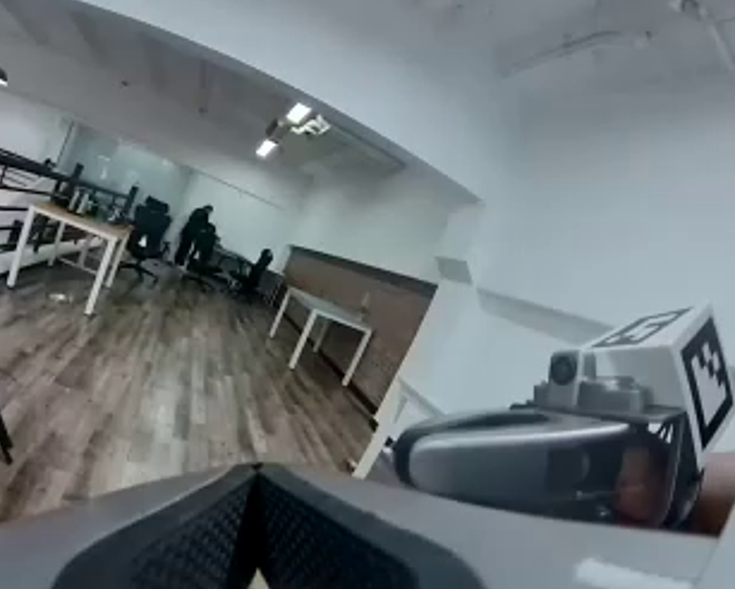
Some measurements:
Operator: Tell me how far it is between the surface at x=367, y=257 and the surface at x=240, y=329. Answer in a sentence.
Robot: It's about 6 feet.
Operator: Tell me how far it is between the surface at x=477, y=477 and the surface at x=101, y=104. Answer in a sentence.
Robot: It's about 24 feet.
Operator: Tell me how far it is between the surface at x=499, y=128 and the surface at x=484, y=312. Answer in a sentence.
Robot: It's about 5 feet.
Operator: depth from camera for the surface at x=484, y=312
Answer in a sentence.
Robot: It's roughly 10 feet from the lens.
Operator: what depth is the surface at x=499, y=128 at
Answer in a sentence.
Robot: Its depth is about 10 feet.
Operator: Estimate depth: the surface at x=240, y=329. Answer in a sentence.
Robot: That's 15 feet.
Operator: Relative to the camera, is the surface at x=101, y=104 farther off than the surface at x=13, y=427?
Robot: yes
